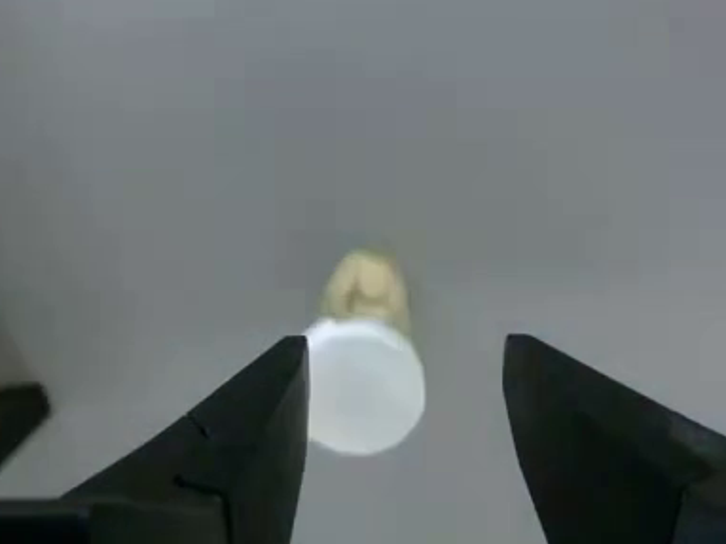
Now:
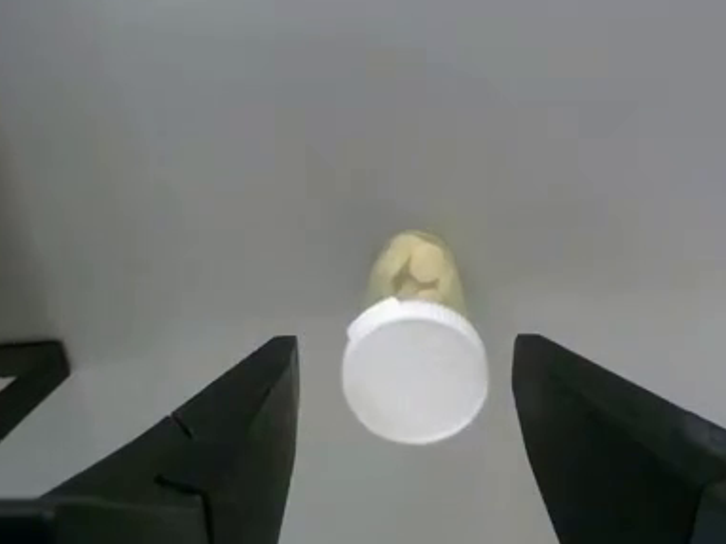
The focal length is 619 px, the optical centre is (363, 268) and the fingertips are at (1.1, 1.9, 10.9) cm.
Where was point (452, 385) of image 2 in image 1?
[393, 400]
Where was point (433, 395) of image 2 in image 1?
[376, 409]
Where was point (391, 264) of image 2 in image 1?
[341, 282]
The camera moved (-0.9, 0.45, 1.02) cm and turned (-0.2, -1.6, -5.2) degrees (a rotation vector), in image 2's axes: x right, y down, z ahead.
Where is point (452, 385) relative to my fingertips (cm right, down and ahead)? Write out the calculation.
Match in image 1: (393, 400)
Lens distortion: small
Without the rotation = (393, 400) rotated by (0.2, 1.6, 5.2) degrees = (398, 401)
Shift in x = 398 - 452 = -54 px
Pixels from centre = 398 - 363 = 35 px
Depth = (focal length × move right - pixels from centre × move ahead) / shift = (619 × (-0.9) - 35 × 1.02) / (-54) = (-557.1 - 35.7) / (-54) = -592.8 / (-54) = 11.0 cm
Right of the camera = (x - centre x) × depth / focal length = (452 - 363) × 11.0 / 619 = 1.6 cm
Down from the camera = (y - centre y) × depth / focal length = (385 - 268) × 11.0 / 619 = 2.1 cm
Offset = (right, down, depth) - fingertips = (1.6, 2.1, 11.0) - (1.1, 1.9, 10.9) = (0.5, 0.2, 0.1) cm
Between the fingers? yes
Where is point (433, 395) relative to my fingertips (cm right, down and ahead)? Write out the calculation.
Match in image 1: (376, 409)
Lens distortion: small
Without the rotation = (376, 409) rotated by (0.2, 1.6, 5.2) degrees = (381, 408)
Shift in x = 381 - 433 = -52 px
Pixels from centre = 381 - 363 = 18 px
Depth = (focal length × move right - pixels from centre × move ahead) / shift = (619 × (-0.9) - 18 × 1.02) / (-52) = (-557.1 - 18.36) / (-52) = -575.46 / (-52) = 11.1 cm
Right of the camera = (x - centre x) × depth / focal length = (433 - 363) × 11.1 / 619 = 1.3 cm
Down from the camera = (y - centre y) × depth / focal length = (395 - 268) × 11.1 / 619 = 2.3 cm
Offset = (right, down, depth) - fingertips = (1.3, 2.3, 11.1) - (1.1, 1.9, 10.9) = (0.2, 0.4, 0.2) cm
Between the fingers? yes
